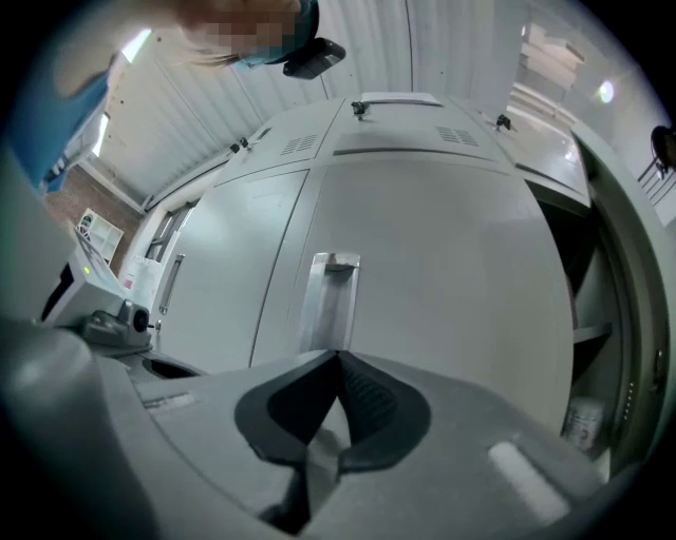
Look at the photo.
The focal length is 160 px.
The depth at the surface at column 348, row 349 is 113 millimetres.
The depth at the surface at column 297, row 296 is 141 millimetres.
From the lens, the surface at column 297, row 338 is about 127 millimetres away.
Between the surface at column 412, row 214 and the surface at column 456, row 270, the one lying at greater depth is the surface at column 412, row 214.
The straight-line distance between the surface at column 359, row 134 and the surface at column 412, row 214 is 203 millimetres.
